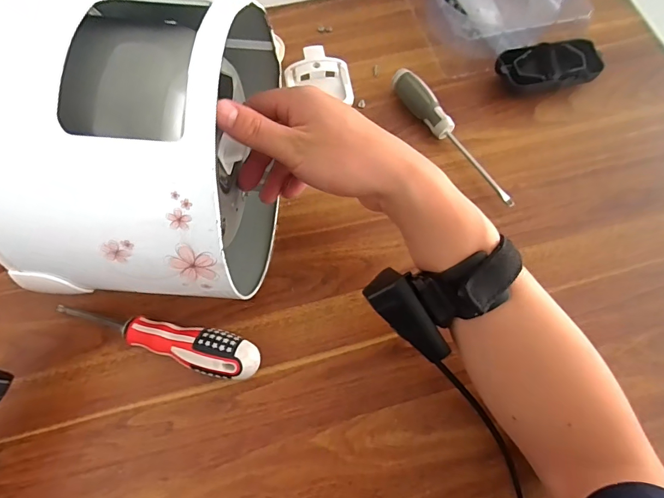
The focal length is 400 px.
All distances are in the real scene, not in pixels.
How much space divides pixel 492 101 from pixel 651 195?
0.623 feet

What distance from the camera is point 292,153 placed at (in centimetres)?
26.2

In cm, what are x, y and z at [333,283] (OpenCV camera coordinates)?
(0.2, 3.2, 37.3)

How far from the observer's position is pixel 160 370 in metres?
0.35

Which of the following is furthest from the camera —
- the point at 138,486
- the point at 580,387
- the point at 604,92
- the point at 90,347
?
the point at 604,92

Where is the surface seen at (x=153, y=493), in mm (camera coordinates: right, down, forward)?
(-138, 189, 312)

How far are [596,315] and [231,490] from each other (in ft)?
1.14

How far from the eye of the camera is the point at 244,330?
0.36 meters

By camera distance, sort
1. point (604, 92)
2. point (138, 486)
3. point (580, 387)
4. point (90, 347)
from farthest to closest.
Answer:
point (604, 92)
point (90, 347)
point (138, 486)
point (580, 387)

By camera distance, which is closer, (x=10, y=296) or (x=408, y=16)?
(x=10, y=296)

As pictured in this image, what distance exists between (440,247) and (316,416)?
17.8 centimetres

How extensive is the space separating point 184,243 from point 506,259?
190 mm

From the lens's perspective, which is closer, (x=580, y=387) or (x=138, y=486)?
(x=580, y=387)

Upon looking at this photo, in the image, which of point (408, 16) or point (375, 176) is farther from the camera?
point (408, 16)

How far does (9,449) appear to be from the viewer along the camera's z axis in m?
0.32

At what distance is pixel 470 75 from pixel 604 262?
9.82 inches

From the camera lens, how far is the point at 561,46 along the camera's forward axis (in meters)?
0.46

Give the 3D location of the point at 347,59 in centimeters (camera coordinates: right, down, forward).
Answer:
(1.8, -22.1, 47.2)

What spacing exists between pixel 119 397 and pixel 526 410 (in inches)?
12.39

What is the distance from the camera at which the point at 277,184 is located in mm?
330

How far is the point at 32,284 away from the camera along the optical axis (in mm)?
263

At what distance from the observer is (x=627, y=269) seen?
15.19 inches

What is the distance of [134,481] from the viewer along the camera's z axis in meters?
0.32
